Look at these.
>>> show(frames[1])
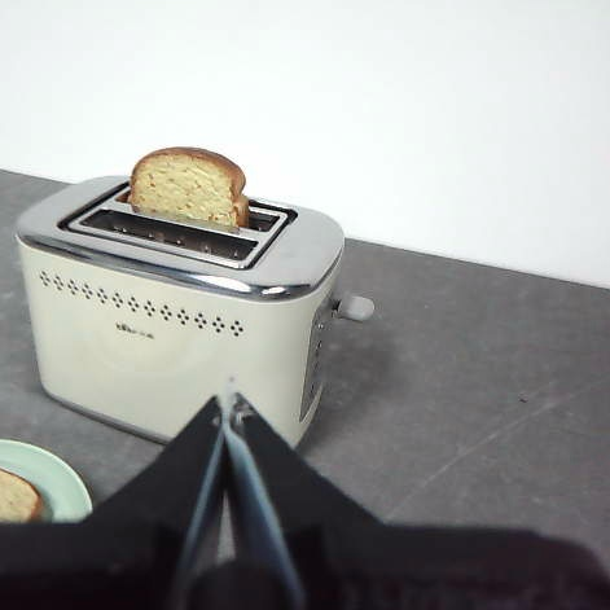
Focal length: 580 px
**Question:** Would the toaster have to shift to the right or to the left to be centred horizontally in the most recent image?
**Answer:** Right.

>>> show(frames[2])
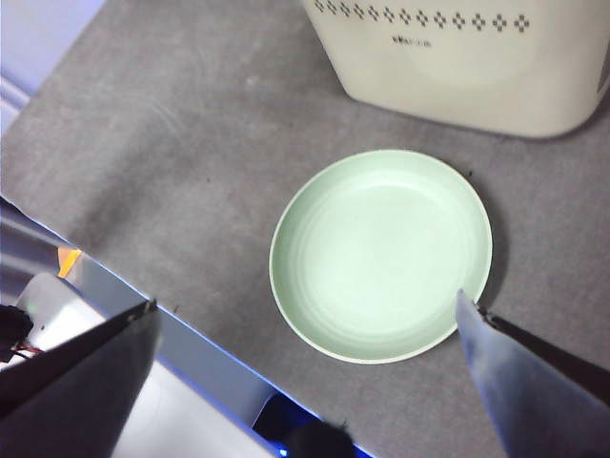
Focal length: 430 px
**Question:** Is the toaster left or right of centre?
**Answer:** Right.

